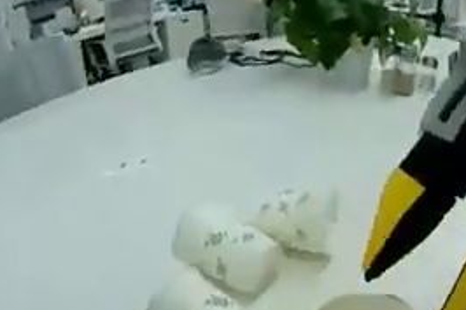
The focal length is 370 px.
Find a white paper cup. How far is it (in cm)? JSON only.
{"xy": [298, 219], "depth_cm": 35.3}
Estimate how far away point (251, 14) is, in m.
1.481
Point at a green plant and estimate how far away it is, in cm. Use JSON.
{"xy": [330, 16], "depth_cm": 70.1}
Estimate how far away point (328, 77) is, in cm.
92.6
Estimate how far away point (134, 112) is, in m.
0.738
